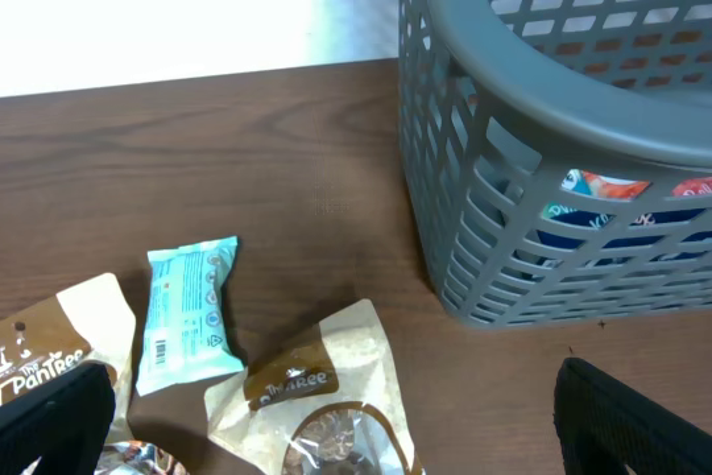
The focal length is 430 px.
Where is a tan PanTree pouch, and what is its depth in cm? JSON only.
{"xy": [306, 413], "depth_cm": 29.4}
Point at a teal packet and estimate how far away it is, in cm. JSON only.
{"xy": [186, 355], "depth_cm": 33.7}
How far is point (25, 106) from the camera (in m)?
0.549
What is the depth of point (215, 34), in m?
0.511
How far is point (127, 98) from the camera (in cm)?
54.5
